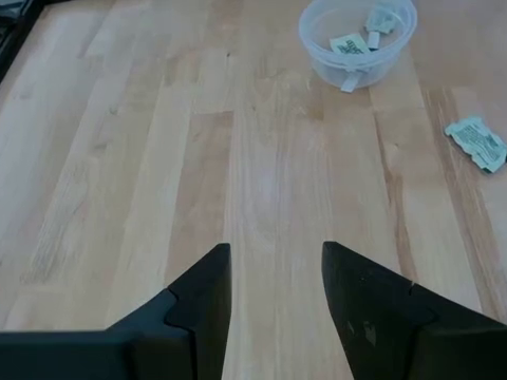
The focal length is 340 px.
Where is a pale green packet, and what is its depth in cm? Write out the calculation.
Location: (480, 143)
Endpoints: (458, 121), (502, 164)
Span in pixels = √((502 - 458)² + (164 - 121)²) = 62 px
True span ≈ 5.1 cm
Depth = focal length · true span / span in pixels = 340 · 5.1 / 62 = 28.0 cm
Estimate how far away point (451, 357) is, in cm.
5.0
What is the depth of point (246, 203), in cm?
30.5
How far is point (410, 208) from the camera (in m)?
0.272
